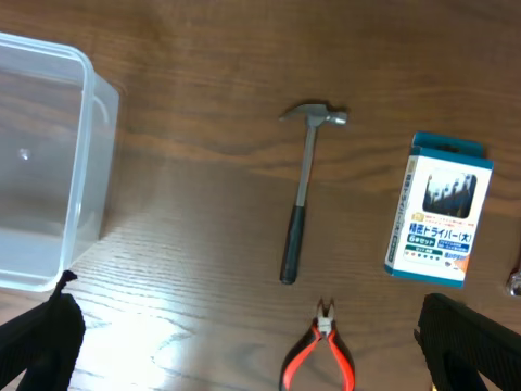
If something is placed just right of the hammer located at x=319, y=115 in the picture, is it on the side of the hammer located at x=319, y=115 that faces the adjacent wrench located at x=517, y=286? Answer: yes
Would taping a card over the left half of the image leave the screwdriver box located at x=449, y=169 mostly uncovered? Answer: yes
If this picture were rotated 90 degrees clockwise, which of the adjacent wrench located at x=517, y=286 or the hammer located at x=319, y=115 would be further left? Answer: the adjacent wrench
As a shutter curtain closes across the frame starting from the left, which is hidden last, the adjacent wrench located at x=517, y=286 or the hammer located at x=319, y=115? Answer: the adjacent wrench
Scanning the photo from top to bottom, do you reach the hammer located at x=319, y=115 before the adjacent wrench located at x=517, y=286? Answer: yes
